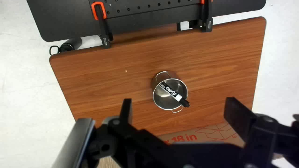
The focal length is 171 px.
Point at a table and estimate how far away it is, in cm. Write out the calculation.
Position in the image: (98, 77)
Edges: (67, 102), (258, 67)
Size in the image = √((258 - 67)² + (102 - 67)²) = 194 px
True size ≈ 59.8 cm
Distance = focal length × true size / size in the image = 171 × 59.8 / 194 = 52.7 cm
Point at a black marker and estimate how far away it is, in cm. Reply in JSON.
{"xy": [171, 91], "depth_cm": 47.2}
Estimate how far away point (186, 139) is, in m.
0.60
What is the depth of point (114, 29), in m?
0.44
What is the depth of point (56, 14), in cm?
41.8
